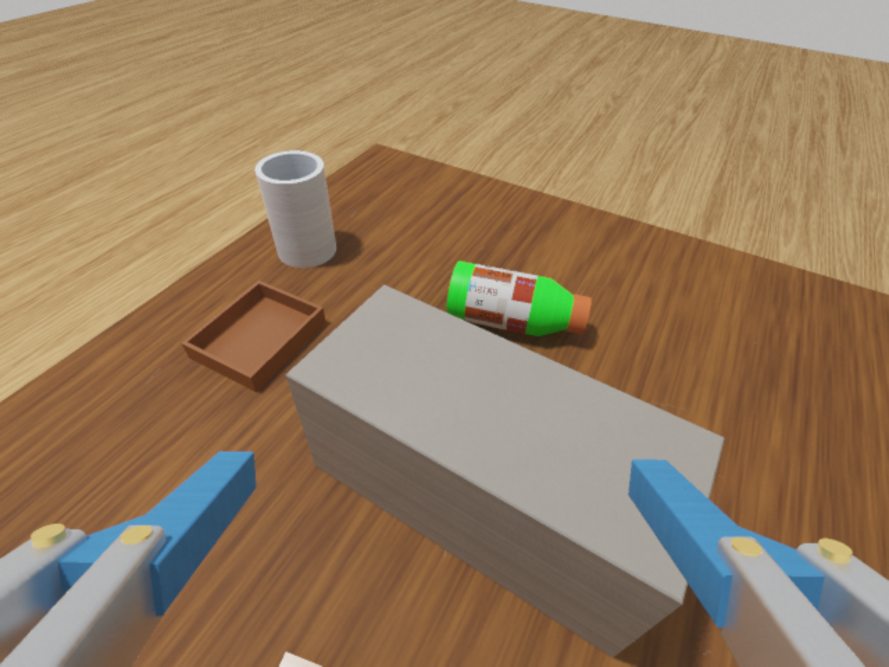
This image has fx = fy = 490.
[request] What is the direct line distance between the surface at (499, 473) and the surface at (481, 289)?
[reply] 18.9 cm.
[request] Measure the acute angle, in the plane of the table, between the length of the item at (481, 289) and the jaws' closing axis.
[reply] 14 degrees.
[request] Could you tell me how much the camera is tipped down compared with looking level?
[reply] 46 degrees.
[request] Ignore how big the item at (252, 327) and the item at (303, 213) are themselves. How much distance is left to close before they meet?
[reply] 4.4 cm.
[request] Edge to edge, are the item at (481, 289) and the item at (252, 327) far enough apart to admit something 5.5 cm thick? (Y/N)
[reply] Y.
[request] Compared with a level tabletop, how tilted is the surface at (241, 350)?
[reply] 0 degrees.
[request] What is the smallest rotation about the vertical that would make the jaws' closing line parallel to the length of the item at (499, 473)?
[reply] 31 degrees.
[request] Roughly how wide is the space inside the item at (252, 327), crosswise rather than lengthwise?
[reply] 6.2 cm.
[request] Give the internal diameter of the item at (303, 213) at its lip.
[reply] 4.6 cm.
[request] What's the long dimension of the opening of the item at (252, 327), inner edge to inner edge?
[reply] 7.7 cm.
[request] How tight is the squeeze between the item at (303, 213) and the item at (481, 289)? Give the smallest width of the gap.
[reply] 12.9 cm.
